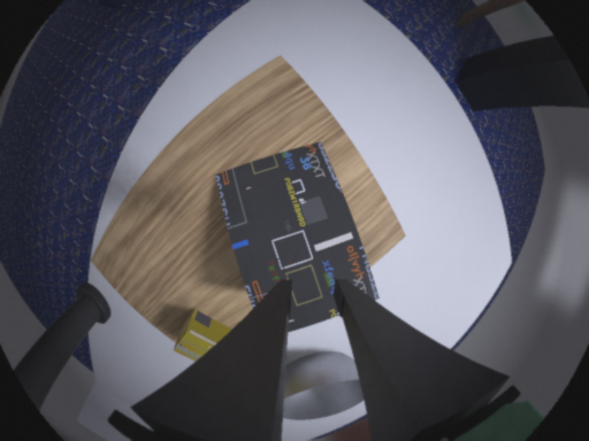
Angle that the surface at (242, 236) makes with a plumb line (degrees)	63
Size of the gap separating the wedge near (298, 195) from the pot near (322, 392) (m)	0.156
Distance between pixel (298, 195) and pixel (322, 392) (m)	0.469
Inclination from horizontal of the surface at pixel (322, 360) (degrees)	69
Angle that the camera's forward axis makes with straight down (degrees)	18
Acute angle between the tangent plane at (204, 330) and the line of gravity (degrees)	0
